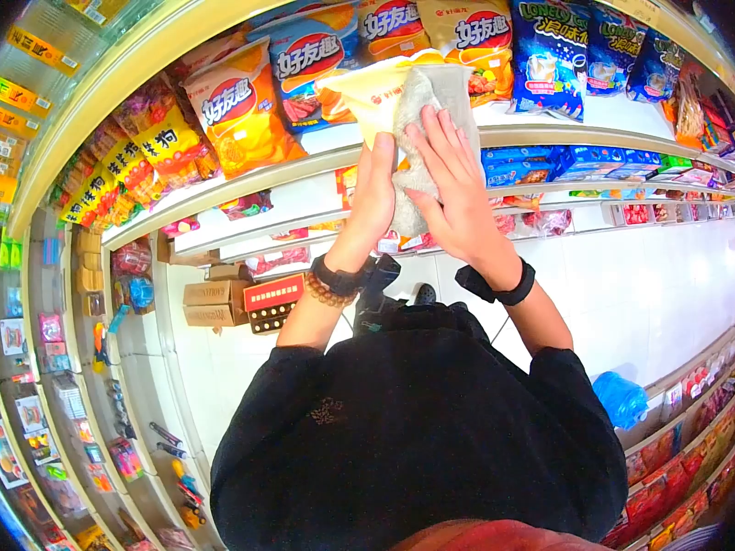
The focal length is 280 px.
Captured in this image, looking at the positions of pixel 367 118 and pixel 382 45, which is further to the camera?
pixel 382 45

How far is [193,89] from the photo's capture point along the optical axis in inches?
11.76

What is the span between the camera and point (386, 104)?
0.235 m

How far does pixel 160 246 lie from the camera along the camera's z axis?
3.736ft

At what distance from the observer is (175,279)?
1.825m

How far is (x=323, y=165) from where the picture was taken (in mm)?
479

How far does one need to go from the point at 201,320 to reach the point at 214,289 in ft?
0.770

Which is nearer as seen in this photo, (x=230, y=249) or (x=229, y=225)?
(x=229, y=225)

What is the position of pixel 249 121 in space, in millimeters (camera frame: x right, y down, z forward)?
(-175, -231, 351)

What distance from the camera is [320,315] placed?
14.45 inches

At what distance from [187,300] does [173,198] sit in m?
1.165

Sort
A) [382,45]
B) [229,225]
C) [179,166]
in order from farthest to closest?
[229,225] > [179,166] > [382,45]

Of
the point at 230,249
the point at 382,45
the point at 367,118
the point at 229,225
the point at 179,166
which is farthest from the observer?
the point at 230,249

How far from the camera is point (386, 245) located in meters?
1.257

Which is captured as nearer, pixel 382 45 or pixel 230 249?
pixel 382 45

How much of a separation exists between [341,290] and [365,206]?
0.377ft

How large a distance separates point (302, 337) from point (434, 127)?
0.312m

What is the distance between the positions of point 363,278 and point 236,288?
1.278 meters

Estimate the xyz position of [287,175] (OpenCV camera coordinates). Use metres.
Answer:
(-0.146, -0.185, 0.487)

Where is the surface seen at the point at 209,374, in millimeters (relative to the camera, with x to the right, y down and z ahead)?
(-1208, 755, 1824)

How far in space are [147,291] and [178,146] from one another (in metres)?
1.781

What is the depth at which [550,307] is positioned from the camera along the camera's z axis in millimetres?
343

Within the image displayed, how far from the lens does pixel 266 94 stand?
0.336 metres
